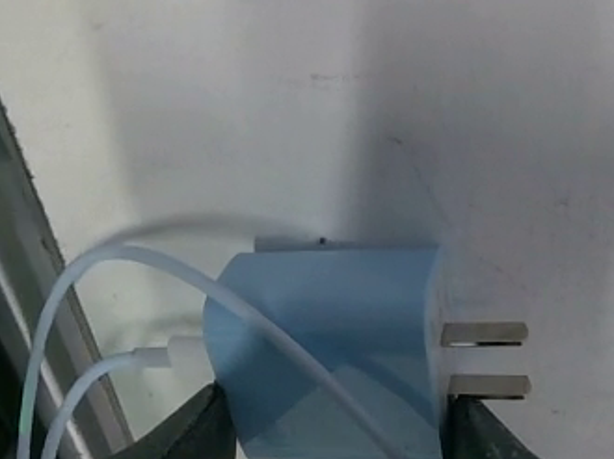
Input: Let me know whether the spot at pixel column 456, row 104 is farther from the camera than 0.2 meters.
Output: No
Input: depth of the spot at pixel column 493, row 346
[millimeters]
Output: Estimated at 147 millimeters.
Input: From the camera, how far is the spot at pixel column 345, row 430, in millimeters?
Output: I'd say 136 millimeters.
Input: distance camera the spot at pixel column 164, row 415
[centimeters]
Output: Close to 19.6 centimeters.
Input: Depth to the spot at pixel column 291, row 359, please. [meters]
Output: Approximately 0.129 meters.
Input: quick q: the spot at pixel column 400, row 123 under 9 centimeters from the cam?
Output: No
